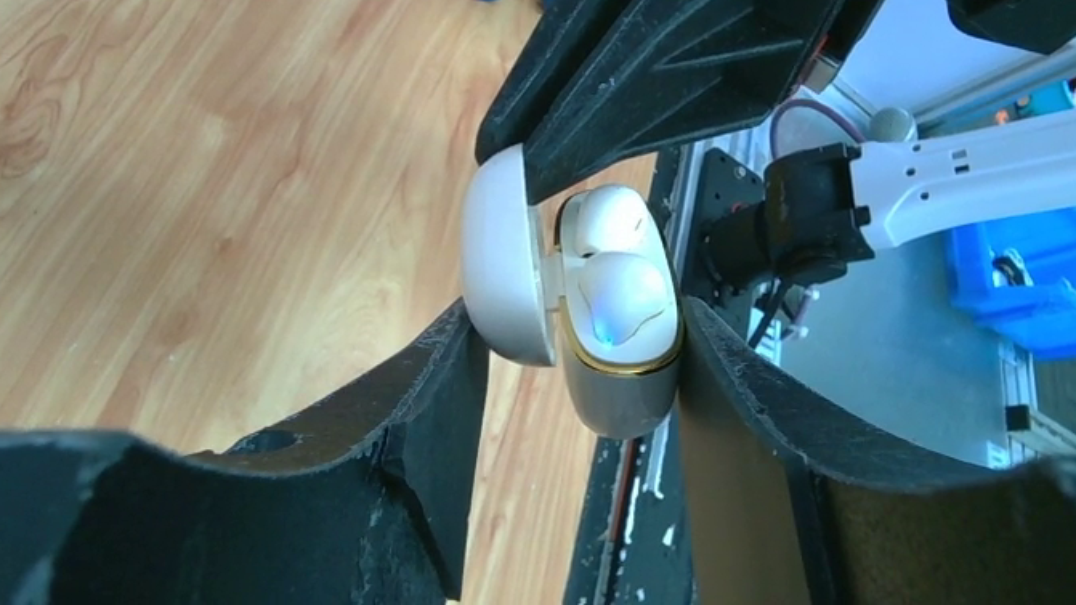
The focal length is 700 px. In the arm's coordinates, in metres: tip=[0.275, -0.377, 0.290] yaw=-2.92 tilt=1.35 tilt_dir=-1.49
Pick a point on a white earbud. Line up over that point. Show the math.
White earbud: pixel (619, 283)
Spot straight below the gripper: (581, 307)
Error right in the picture: about -0.008 m, ignoring height (the point only appears right of the landing spot because of the viewpoint)
Error up in the picture: about -0.003 m
Picture right, in the arm's axes = (cos(yaw), sin(yaw)) = (cos(-2.92), sin(-2.92)) = (-0.976, -0.220)
Picture up, in the arm's axes = (-sin(yaw), cos(yaw)) = (0.220, -0.976)
Move = error right * picture right + error up * picture up = -0.008 * (-0.976, -0.220) + (-0.003) * (0.220, -0.976) = (0.007, 0.005) m
New position = tip + move = (0.275, -0.377) + (0.007, 0.005) = (0.282, -0.372) m
Length of the move = sqrt(0.007^2 + 0.005^2) = 0.009 m
Already lined up (within 0.02 m)? 0.009 < 0.02, so yes
